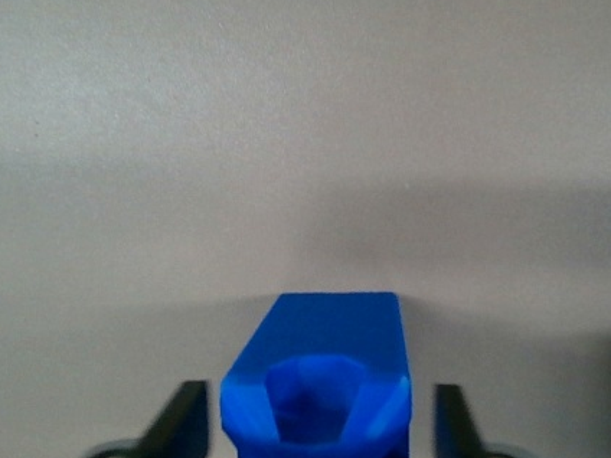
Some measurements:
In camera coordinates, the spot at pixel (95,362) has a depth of 0.225m.
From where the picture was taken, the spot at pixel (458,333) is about 0.206m away.
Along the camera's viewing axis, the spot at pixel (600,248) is 0.195m out.
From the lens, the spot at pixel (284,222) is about 0.209m away.
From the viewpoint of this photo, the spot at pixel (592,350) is 0.201m away.
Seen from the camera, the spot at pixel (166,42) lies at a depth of 0.205m.
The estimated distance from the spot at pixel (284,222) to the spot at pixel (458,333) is 0.078m.
